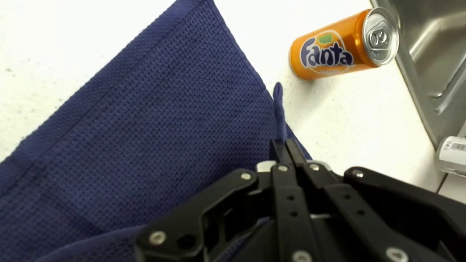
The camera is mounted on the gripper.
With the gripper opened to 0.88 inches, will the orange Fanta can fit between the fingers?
No.
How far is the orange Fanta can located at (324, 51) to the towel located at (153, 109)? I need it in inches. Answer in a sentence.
The actual distance between the orange Fanta can and the towel is close to 7.3 inches.
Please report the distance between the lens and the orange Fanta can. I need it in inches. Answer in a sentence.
In camera coordinates, the orange Fanta can has a depth of 11.0 inches.
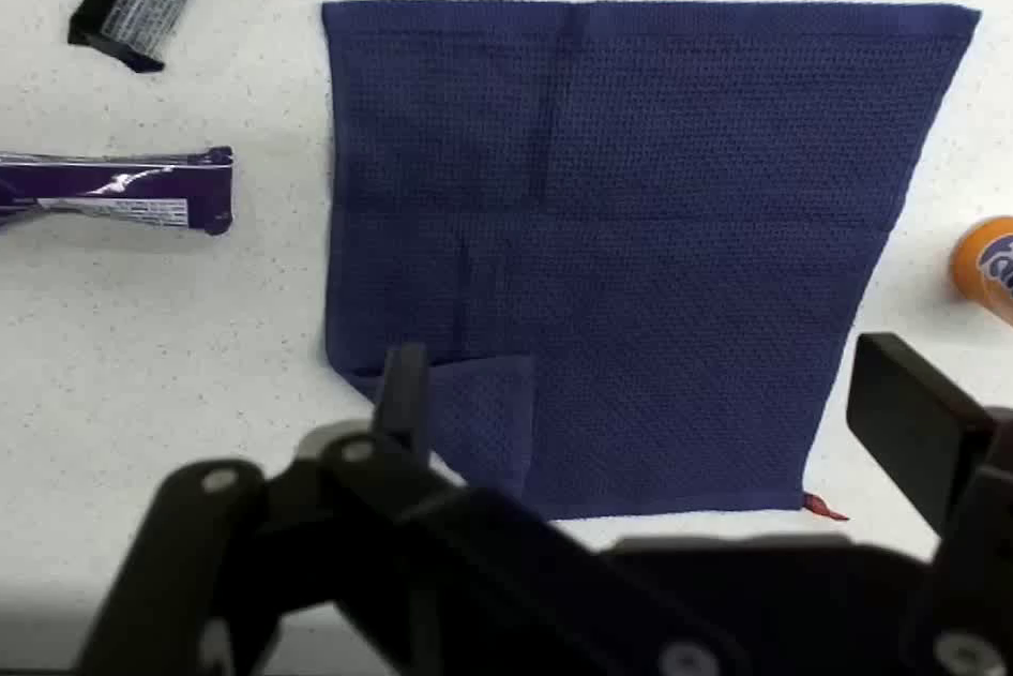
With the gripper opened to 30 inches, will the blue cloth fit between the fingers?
Yes.
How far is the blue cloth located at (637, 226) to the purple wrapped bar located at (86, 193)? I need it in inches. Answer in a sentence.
The actual distance between the blue cloth and the purple wrapped bar is close to 11.8 inches.
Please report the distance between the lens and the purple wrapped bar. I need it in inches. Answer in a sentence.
In camera coordinates, the purple wrapped bar has a depth of 15.7 inches.
